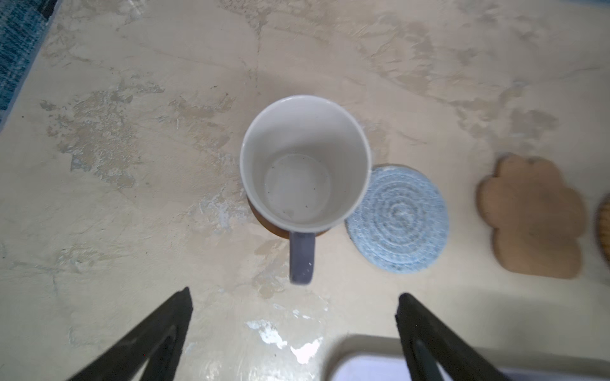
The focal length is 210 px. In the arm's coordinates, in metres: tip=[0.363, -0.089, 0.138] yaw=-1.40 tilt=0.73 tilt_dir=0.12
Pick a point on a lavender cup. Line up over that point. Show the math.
Lavender cup: at (303, 165)
Spot straight below the gripper: (286, 272)
Offset right in the picture: about 0.019 m
Offset up in the picture: about 0.103 m
Picture right, in the arm's axes = (cos(yaw), sin(yaw)) = (cos(-1.40), sin(-1.40)) = (0.170, -0.985)
Picture up, in the arm's axes = (-sin(yaw), cos(yaw)) = (0.985, 0.170)
Move = offset right * picture right + offset up * picture up = 0.019 * (0.170, -0.985) + 0.103 * (0.985, 0.170) = (0.105, -0.001) m
Goal = tip + move = (0.363, -0.089) + (0.105, -0.001) = (0.468, -0.090) m
Length of the move = sqrt(0.105^2 + (-0.001)^2) = 0.105 m
Lined up before the move (within 0.02 m)? 0.105 >= 0.02, so no
